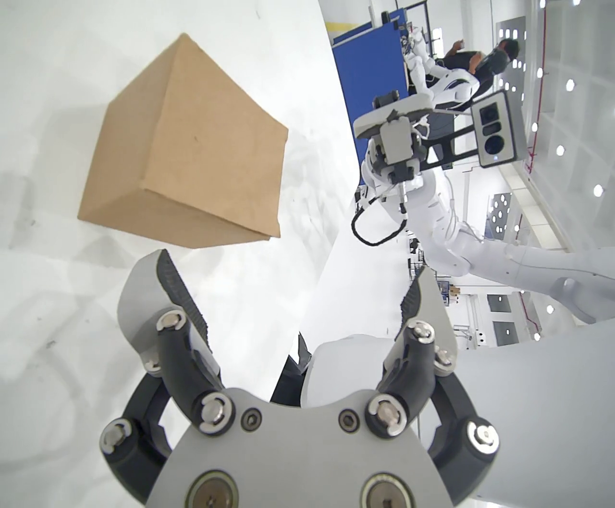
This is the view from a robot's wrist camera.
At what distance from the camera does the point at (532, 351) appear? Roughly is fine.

31 cm.

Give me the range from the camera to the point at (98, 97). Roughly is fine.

13 cm.

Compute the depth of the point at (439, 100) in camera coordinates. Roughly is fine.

183 cm.

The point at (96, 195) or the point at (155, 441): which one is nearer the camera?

The point at (155, 441).

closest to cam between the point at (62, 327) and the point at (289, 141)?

The point at (62, 327).

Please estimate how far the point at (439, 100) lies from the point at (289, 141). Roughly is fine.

223 cm.

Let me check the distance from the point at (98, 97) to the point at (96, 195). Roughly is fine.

8 cm.

